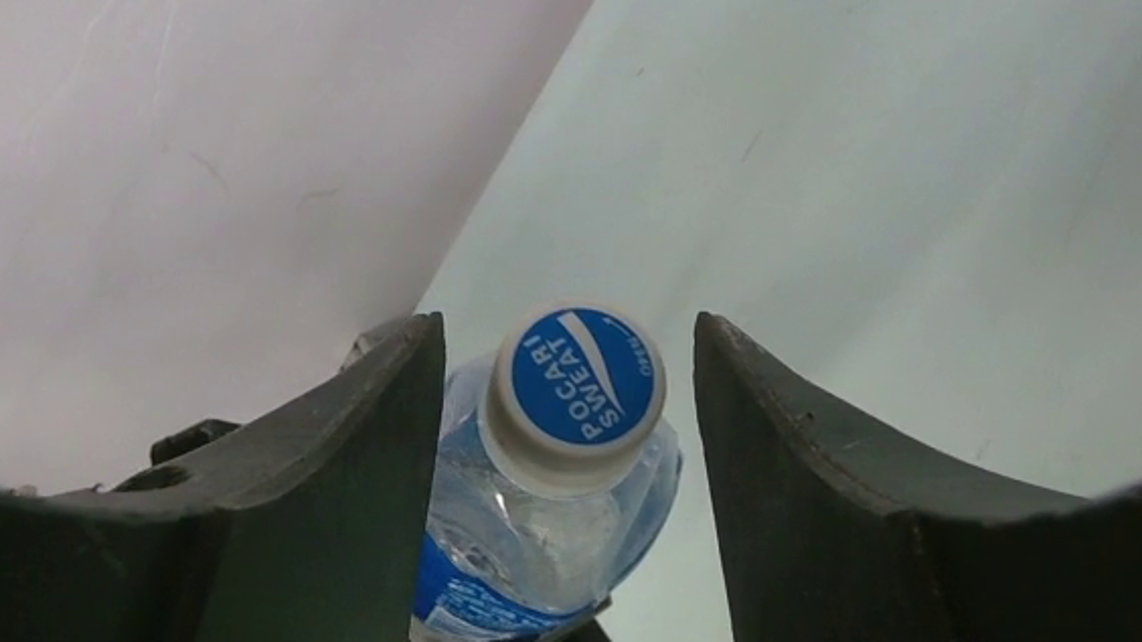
1. Working up from the photo's lower edge, would the blue label at (580,367) be met later than the blue-labelled bottle at (557,468)?
yes
2. If the picture were flipped upside down, would the blue label at (580,367) be below the blue-labelled bottle at (557,468)?
yes
